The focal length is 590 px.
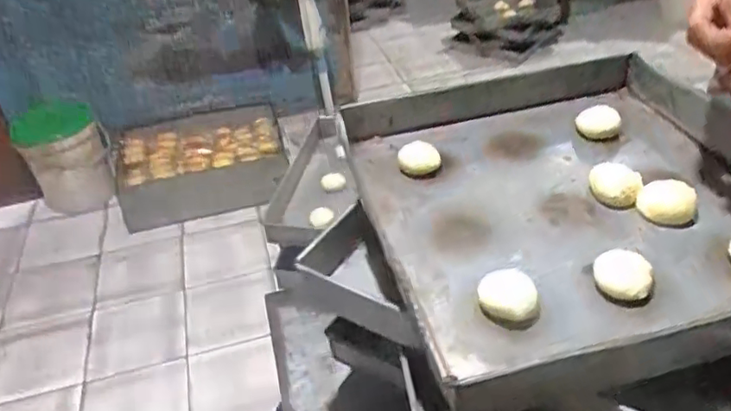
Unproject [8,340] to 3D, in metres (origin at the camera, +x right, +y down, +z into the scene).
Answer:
(-1.180, 0.447, 1.957)

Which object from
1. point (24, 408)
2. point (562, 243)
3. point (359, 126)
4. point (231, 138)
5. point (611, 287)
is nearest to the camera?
point (611, 287)

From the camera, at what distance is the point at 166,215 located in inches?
97.86

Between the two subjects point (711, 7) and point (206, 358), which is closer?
point (711, 7)

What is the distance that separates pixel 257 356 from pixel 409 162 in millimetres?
1232

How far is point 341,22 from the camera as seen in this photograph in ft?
8.181

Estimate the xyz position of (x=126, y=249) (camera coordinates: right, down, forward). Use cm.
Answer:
(-92.3, 17.2, 228.8)

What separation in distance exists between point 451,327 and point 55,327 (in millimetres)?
1837

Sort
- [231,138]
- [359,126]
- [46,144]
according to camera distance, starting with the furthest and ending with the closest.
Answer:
[231,138]
[46,144]
[359,126]

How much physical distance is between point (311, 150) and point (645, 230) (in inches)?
37.83

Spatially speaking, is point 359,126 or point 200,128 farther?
point 200,128

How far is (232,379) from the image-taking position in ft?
5.817

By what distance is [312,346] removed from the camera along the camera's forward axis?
86.2 cm

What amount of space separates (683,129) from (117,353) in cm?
176.8

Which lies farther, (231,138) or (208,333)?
(231,138)

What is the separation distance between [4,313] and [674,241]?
2.155m

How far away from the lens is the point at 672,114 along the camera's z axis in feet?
2.445

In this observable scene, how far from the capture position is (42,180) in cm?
249.9

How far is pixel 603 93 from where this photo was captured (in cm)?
87.7

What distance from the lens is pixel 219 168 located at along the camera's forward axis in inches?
94.19

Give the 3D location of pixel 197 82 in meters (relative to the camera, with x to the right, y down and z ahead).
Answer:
(-0.761, -0.557, 2.682)

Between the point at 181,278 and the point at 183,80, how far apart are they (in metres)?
0.993

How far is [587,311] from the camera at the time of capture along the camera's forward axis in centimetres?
57.4
